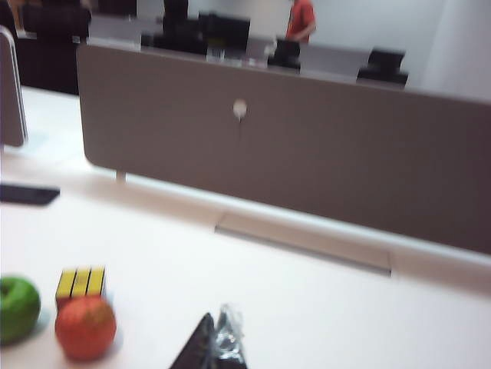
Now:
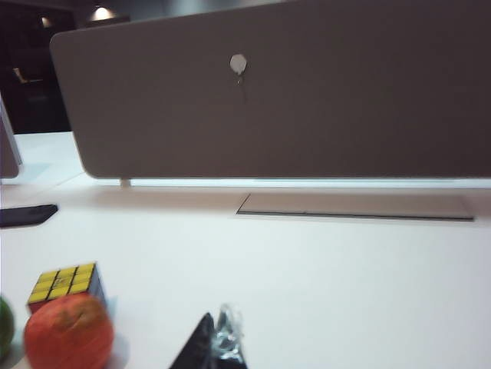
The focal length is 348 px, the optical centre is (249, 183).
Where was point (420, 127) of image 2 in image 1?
[371, 189]
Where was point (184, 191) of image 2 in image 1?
[172, 196]
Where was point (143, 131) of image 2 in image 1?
[146, 139]
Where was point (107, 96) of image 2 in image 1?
[119, 103]
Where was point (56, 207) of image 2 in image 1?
[59, 192]
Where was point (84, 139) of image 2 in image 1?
[91, 132]
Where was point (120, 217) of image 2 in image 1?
[116, 214]
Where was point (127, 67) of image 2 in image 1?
[142, 84]
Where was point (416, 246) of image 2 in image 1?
[343, 289]
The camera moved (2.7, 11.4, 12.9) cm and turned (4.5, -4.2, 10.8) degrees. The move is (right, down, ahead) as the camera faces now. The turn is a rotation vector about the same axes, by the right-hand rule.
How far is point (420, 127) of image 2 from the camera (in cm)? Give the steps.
Same point in image 1: (371, 189)
Lens distortion: small
Without the rotation = (371, 189) rotated by (-4.5, 4.2, -10.8) degrees = (402, 191)
Parallax in y = 191 - 127 = 64 px
Pixels from centre = 191 - 183 = 8 px
Depth = (focal length * move down - pixels from centre * move ahead) / parallax = (348 * 11.4 - 8 * 12.9) / 64 = (3967.2 - 103.2) / 64 = 3864 / 64 = 60.4 cm
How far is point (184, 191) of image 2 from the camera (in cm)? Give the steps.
Same point in image 1: (172, 196)
Lens distortion: small
Without the rotation = (172, 196) rotated by (-4.5, 4.2, -10.8) degrees = (204, 235)
Parallax in y = 235 - 191 = 44 px
Pixels from centre = 235 - 183 = 52 px
Depth = (focal length * move down - pixels from centre * move ahead) / parallax = (348 * 11.4 - 52 * 12.9) / 44 = (3967.2 - 670.8) / 44 = 3296.4 / 44 = 74.9 cm
